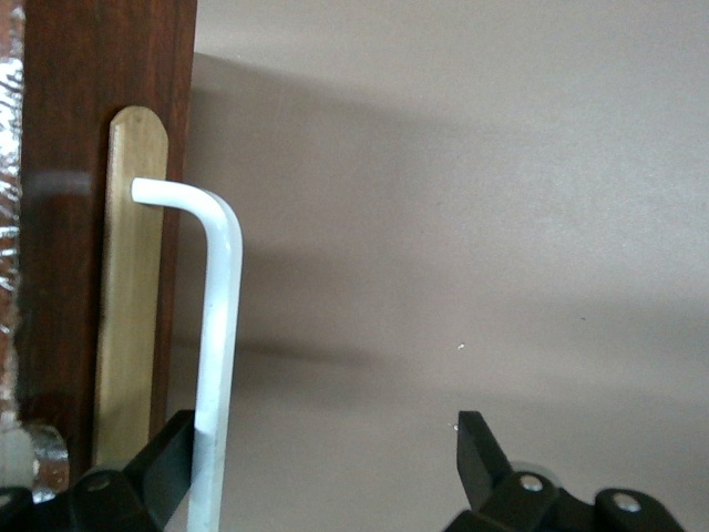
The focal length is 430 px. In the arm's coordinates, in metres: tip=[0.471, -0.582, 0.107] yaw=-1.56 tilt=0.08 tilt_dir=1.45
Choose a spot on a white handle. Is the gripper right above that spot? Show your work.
White handle: pixel (225, 244)
Going straight down, the gripper lands at: (356, 352)
Gap right in the picture ≈ -0.025 m
Gap up in the picture ≈ 0.073 m
Picture right, in the arm's axes = (cos(yaw), sin(yaw)) = (cos(-1.56), sin(-1.56)) = (0.011, -1.000)
Picture up, in the arm's axes = (-sin(yaw), cos(yaw)) = (1.000, 0.011)
Move = gap right × picture right + gap up × picture up = -0.025 × (0.011, -1.000) + 0.073 × (1.000, 0.011) = (0.073, 0.026) m
Goal = tip + move = (0.471, -0.582) + (0.073, 0.026) = (0.544, -0.556) m
Distance to move = √(0.073² + 0.026²) = 0.077 m
Lined up (within 0.02 m)? 0.077 ≥ 0.02, so no
